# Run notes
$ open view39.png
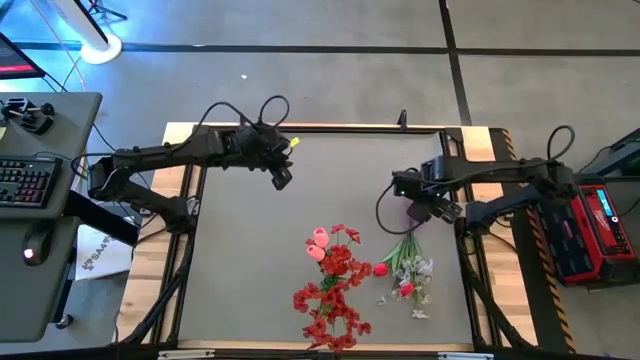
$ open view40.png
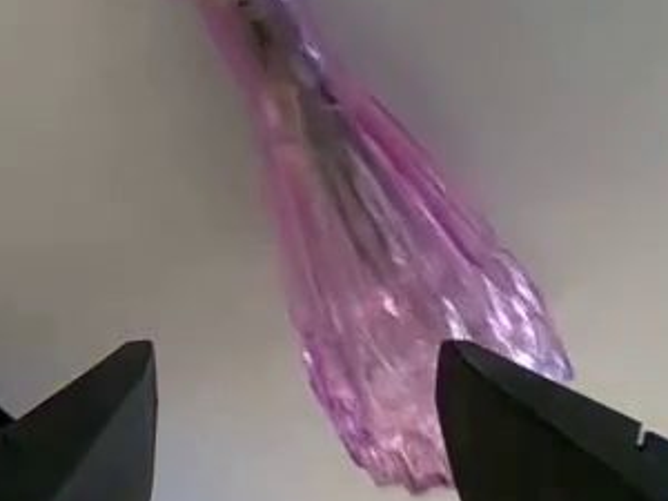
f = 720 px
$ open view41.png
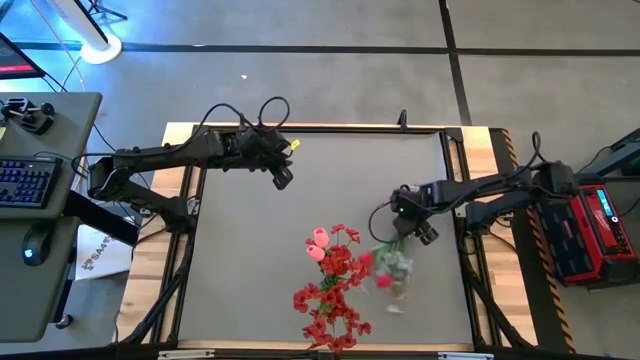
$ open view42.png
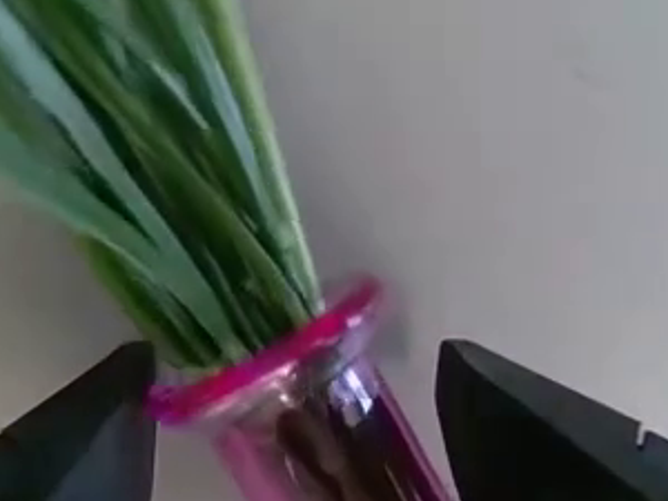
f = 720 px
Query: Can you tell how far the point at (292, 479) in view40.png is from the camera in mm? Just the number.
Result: 277
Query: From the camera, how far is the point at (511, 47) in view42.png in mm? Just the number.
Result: 116
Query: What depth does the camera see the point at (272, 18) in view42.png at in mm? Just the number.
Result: 106
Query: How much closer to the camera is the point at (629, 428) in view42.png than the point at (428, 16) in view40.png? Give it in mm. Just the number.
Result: 126
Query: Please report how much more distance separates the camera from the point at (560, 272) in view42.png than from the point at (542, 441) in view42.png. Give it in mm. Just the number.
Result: 46
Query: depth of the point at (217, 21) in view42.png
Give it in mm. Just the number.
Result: 94
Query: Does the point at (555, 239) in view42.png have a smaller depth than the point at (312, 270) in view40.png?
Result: yes
